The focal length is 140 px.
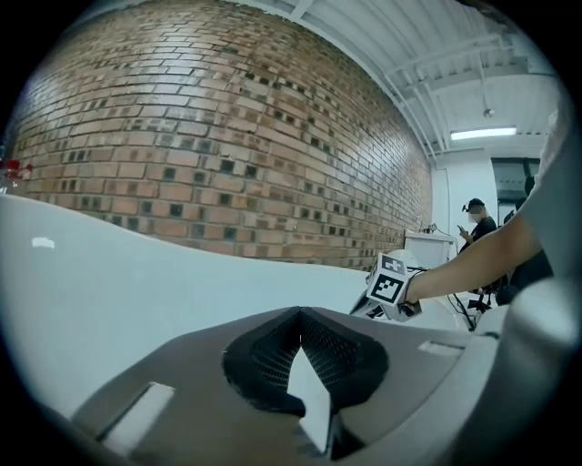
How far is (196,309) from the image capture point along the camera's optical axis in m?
0.360

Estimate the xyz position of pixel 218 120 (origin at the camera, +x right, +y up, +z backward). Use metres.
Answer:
(-0.279, 0.429, -0.391)

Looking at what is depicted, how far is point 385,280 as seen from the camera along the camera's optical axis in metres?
0.225

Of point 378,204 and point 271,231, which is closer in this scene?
point 271,231

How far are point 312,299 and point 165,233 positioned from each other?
25.11 inches

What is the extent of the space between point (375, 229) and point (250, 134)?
3.110ft

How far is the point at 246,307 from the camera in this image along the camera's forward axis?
449mm

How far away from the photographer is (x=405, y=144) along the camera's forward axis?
3.860 ft

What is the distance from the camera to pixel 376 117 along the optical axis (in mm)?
859

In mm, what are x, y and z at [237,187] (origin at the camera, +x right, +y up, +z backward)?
(-200, 170, -466)

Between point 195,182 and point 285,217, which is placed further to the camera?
point 285,217

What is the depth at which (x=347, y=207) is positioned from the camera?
739 mm

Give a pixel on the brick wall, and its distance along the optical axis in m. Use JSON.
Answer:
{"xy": [227, 136], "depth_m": 0.419}

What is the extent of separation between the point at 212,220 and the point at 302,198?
37.5 cm

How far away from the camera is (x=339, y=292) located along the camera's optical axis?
0.615 m

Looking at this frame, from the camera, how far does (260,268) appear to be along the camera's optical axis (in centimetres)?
48.6

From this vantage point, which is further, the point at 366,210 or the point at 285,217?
the point at 366,210

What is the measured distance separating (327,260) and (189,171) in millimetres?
722
